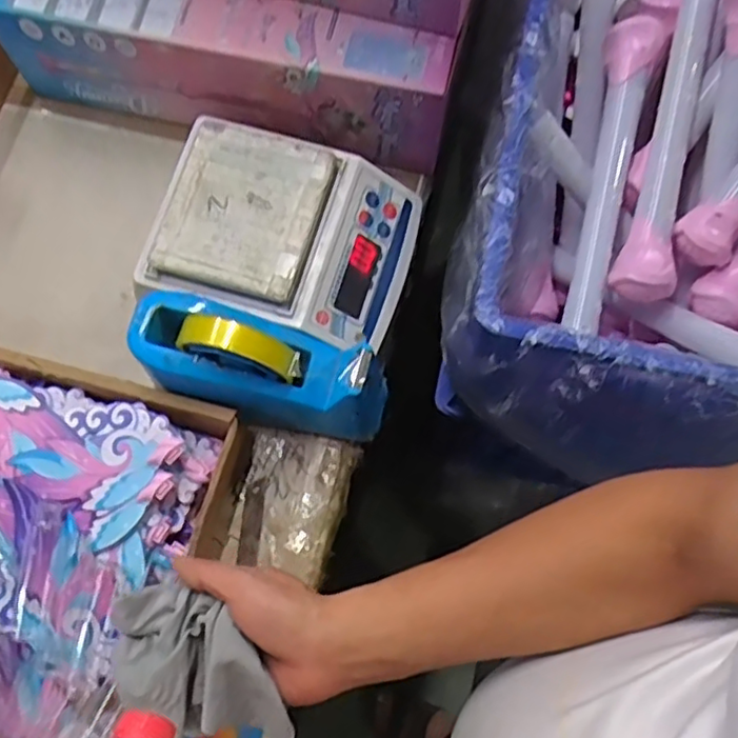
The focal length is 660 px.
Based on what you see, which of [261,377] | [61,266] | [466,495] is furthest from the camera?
[466,495]

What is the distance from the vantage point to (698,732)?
0.26 meters

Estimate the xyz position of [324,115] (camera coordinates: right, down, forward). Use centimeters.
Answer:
(-4.1, -23.2, 63.1)

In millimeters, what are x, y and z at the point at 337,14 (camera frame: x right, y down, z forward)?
(-27, -301, 593)

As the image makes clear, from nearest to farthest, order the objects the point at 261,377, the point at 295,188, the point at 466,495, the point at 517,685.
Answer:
1. the point at 517,685
2. the point at 261,377
3. the point at 295,188
4. the point at 466,495

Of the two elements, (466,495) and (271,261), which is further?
(466,495)

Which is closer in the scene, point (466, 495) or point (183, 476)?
point (183, 476)

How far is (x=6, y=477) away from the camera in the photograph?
1.709ft

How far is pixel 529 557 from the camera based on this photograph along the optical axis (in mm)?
359

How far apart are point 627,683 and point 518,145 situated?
43.3 centimetres

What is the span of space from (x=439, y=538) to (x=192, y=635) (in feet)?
2.83

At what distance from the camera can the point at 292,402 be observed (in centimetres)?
53.1

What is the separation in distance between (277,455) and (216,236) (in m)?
0.20

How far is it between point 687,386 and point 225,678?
39.5 cm

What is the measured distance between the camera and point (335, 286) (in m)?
0.59

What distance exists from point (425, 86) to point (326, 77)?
0.09 m

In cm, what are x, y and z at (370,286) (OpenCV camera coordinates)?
(0.1, -7.2, 60.4)

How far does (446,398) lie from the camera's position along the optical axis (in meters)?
0.77

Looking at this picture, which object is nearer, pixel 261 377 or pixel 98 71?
pixel 261 377

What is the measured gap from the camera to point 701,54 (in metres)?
0.60

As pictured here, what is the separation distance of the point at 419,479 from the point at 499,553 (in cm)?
73.6

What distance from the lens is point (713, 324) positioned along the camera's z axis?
58.0 centimetres

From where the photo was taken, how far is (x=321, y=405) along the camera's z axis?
1.744 feet
